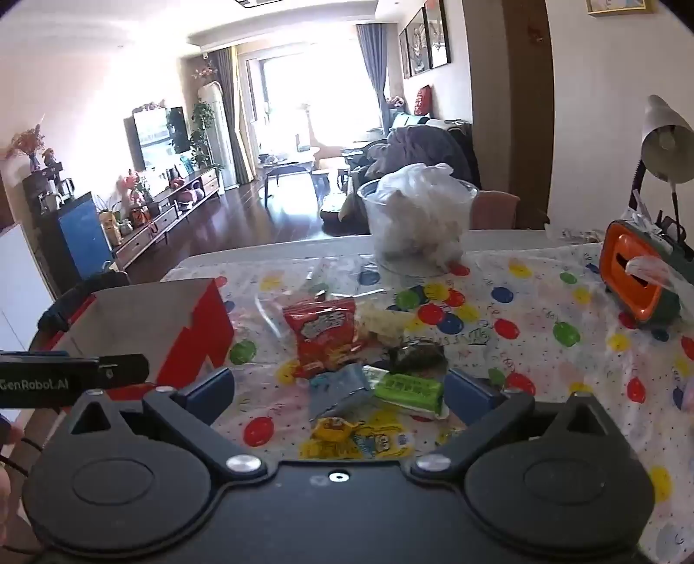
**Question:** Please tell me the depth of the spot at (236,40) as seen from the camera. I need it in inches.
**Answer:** 125.3 in

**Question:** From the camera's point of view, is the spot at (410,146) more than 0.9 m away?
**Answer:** yes

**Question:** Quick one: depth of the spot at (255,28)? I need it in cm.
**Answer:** 305.5 cm

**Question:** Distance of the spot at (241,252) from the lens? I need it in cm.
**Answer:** 77.4 cm

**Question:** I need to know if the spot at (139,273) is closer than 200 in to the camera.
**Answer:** yes

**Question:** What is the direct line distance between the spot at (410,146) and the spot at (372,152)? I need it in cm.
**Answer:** 27.9 cm

